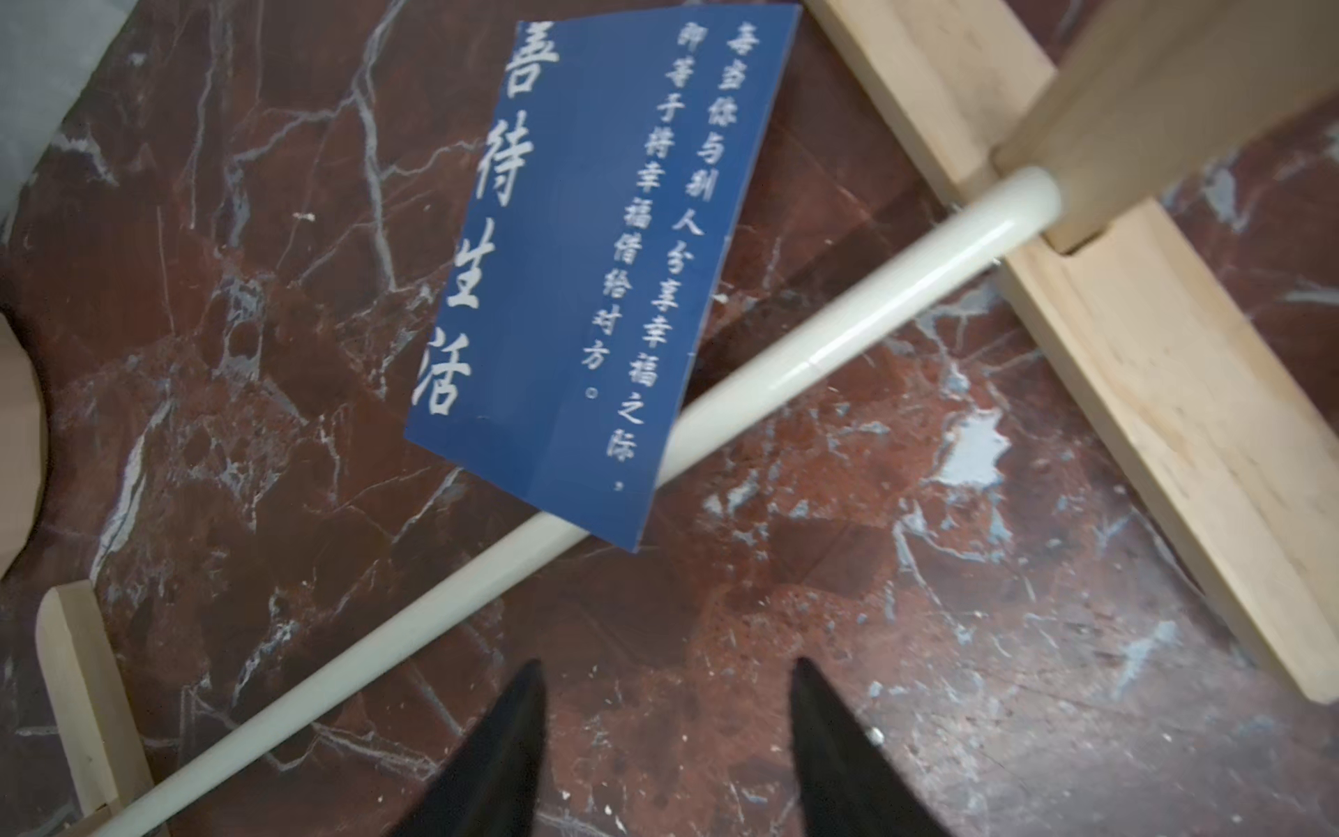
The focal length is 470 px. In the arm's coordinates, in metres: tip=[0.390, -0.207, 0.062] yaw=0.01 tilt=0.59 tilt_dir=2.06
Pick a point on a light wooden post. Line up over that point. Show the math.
Light wooden post: pixel (1178, 77)
Spot straight below the gripper: (715, 601)
Error right in the image ~ 0.077 m
Error up in the image ~ 0.091 m
Image right, in the arm's axes = (cos(yaw), sin(yaw)) = (cos(0.01), sin(0.01)) = (1.000, 0.010)
Image up, in the arm's axes = (-sin(yaw), cos(yaw)) = (-0.010, 1.000)
Move = error right * image right + error up * image up = 0.077 * (1.000, 0.010) + 0.091 * (-0.010, 1.000) = (0.076, 0.092) m
New position = tip + move = (0.390, -0.207) + (0.076, 0.092) = (0.466, -0.115) m
Distance to move = sqrt(0.076**2 + 0.092**2) = 0.119 m
Lined up before moving (within 0.02 m)? 0.119 >= 0.02, so no
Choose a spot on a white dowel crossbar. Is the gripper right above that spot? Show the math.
White dowel crossbar: pixel (1015, 210)
Spot straight below the gripper: (715, 601)
Error right in the image ~ 0.072 m
Error up in the image ~ 0.092 m
Image right, in the arm's axes = (cos(yaw), sin(yaw)) = (cos(0.01), sin(0.01)) = (1.000, 0.010)
Image up, in the arm's axes = (-sin(yaw), cos(yaw)) = (-0.010, 1.000)
Move = error right * image right + error up * image up = 0.072 * (1.000, 0.010) + 0.092 * (-0.010, 1.000) = (0.071, 0.093) m
New position = tip + move = (0.390, -0.207) + (0.071, 0.093) = (0.461, -0.114) m
Distance to move = sqrt(0.071**2 + 0.093**2) = 0.117 m
Lined up (within 0.02 m)? 0.117 >= 0.02, so no
